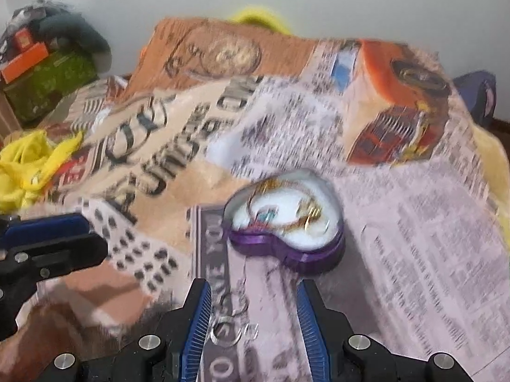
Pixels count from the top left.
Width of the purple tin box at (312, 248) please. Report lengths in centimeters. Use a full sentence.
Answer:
The purple tin box at (312, 248) is roughly 9.4 centimetres across.
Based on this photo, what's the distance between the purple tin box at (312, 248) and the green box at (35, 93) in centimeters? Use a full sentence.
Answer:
Taking depth into account, the purple tin box at (312, 248) and the green box at (35, 93) are 169.5 centimetres apart.
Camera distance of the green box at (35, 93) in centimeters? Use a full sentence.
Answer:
Measured from the camera, the green box at (35, 93) is 114.1 centimetres away.
